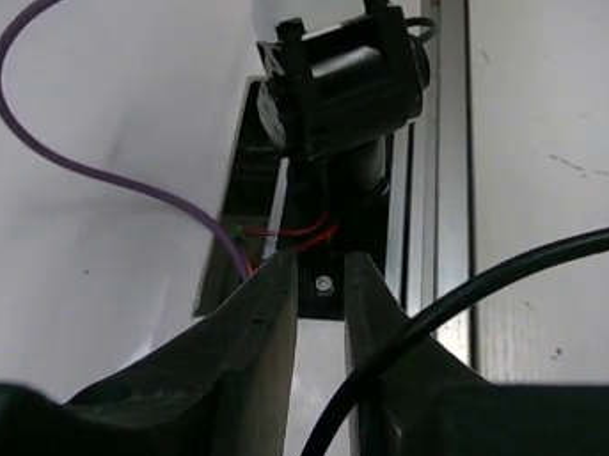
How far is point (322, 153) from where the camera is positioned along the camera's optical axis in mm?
355

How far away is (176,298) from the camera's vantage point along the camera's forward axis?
44.0cm

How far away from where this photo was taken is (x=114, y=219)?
48.1cm

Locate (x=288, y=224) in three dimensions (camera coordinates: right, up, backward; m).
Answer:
(-0.010, 0.003, -0.455)

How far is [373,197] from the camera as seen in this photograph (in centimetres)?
45.7

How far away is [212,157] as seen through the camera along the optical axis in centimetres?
50.0

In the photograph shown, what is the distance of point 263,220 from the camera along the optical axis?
46.4cm

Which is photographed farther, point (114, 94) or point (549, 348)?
point (114, 94)

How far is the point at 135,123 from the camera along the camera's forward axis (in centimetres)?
52.6

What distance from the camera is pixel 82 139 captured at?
0.52 meters

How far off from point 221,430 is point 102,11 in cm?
60.2

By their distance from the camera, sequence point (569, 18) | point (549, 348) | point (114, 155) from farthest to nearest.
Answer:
point (569, 18), point (114, 155), point (549, 348)

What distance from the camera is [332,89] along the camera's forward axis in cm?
33.3

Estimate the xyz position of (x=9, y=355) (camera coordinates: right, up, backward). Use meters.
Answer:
(-0.175, -0.076, -0.432)

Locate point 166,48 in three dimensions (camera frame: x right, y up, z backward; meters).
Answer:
(-0.113, 0.148, -0.572)

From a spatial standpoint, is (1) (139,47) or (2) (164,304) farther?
(1) (139,47)

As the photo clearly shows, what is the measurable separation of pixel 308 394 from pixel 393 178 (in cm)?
16.2

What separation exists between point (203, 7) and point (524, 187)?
31.7cm

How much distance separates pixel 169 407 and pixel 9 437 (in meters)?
0.04

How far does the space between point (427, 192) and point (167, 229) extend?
176mm

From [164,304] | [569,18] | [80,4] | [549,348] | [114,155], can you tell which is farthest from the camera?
[80,4]

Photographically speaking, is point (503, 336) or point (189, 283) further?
point (189, 283)

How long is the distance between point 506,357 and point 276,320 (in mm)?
315
